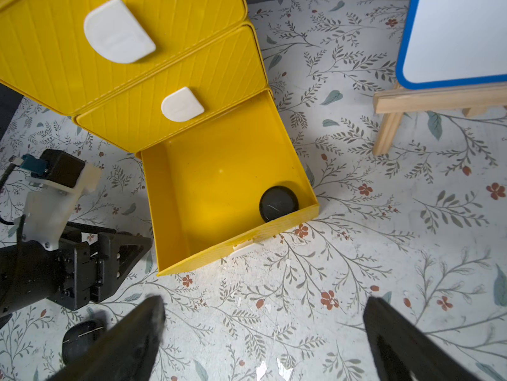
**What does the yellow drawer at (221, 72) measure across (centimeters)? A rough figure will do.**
7 cm

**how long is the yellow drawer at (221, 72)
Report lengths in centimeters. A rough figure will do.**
18 cm

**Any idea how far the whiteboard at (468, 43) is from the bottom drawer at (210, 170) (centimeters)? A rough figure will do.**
30 cm

